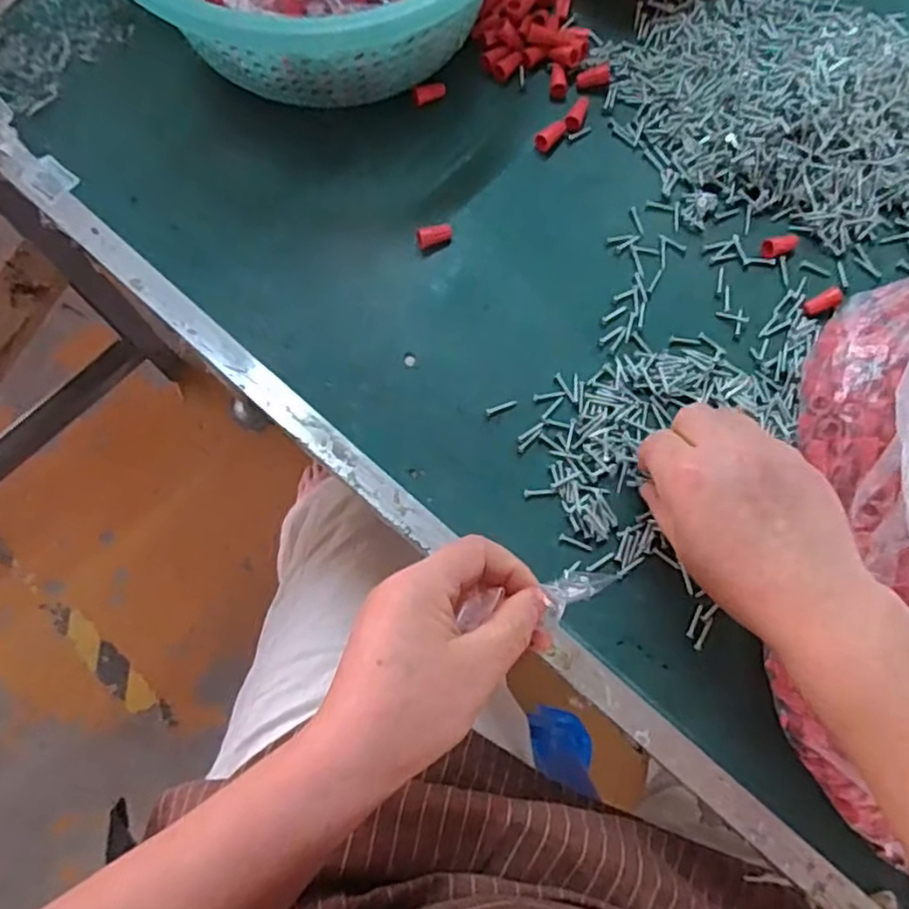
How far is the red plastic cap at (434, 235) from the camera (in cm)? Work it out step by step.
Opposite edges: (416, 240), (452, 233)
Real size ≈ 2.4 cm
Size in the image = √((452 - 416)² + (240 - 233)²) = 37 px
Focal length ≈ 700 px
Distance = focal length × real size / size in the image = 700 × 2.4 / 37 = 45.4 cm
